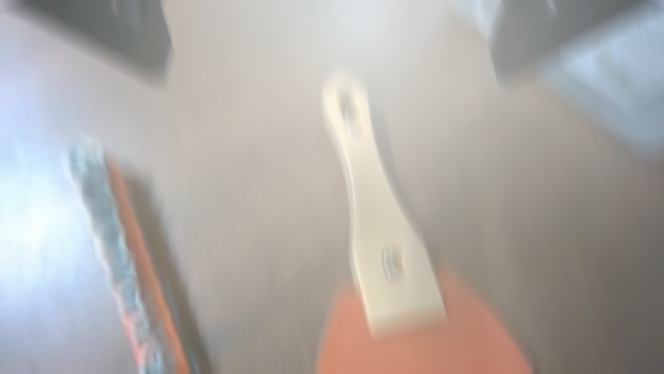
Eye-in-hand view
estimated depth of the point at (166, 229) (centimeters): 16.4
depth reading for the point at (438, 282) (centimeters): 15.1
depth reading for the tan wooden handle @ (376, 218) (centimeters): 15.8
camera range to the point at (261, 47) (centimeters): 21.3
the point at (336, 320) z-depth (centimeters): 14.2
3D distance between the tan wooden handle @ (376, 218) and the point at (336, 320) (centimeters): 4.8
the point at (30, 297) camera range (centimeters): 14.8
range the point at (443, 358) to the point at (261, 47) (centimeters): 19.9
